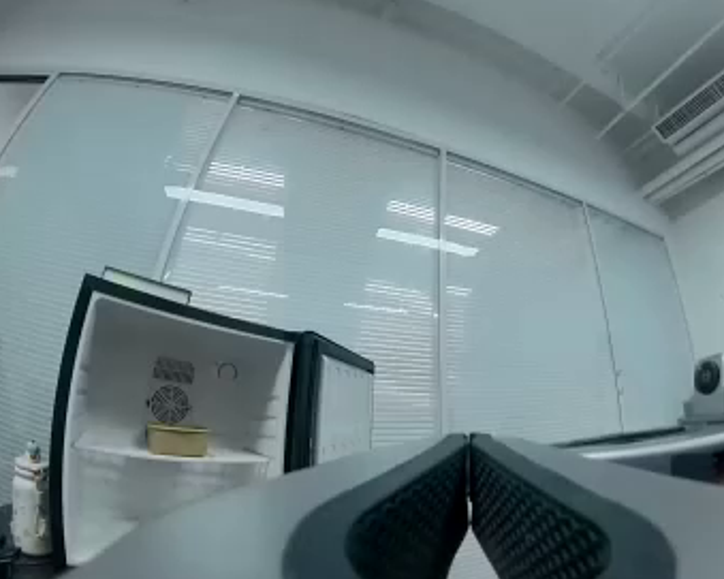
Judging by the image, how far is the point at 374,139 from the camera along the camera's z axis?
1579 millimetres

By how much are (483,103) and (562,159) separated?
700mm

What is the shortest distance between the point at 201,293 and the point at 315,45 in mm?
1562

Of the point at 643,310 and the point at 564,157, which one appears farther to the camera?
the point at 564,157

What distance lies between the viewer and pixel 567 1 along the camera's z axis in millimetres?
1389

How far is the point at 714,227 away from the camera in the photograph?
1.64 meters

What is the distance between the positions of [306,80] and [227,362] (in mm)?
1520

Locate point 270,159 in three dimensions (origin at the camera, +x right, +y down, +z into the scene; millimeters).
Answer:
(-425, -569, 1421)

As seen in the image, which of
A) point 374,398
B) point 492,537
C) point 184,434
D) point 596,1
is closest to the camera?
point 492,537

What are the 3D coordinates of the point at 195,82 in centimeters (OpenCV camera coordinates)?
(-87.8, -99.2, 144.7)

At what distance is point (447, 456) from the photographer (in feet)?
0.32

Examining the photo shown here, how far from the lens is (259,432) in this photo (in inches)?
27.61

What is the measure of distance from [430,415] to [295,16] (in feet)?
7.97

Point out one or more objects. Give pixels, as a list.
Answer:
- low yellowish container [171,439]

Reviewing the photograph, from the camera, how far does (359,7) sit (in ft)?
6.39

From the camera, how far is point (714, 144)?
4.523ft

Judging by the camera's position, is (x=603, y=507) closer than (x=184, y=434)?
Yes

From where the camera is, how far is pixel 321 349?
688mm
